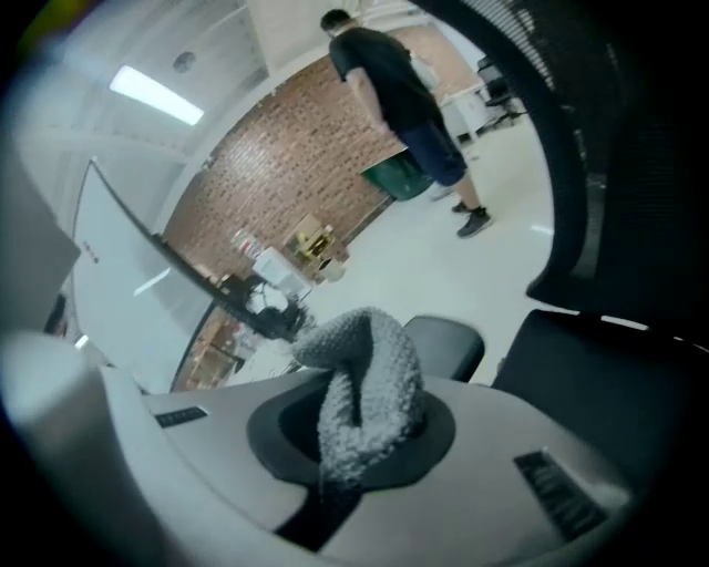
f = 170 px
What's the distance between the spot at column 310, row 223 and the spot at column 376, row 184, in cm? About 104 cm apart.
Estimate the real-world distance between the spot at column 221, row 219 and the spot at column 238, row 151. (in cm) About 92 cm apart.
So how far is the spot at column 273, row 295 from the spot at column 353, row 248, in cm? Straight line: 110 cm.
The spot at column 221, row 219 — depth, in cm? 180 cm from the camera.
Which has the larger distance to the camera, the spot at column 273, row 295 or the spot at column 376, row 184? The spot at column 376, row 184 is farther.
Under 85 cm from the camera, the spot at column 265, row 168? no
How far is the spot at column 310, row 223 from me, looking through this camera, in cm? Its depth is about 191 cm.
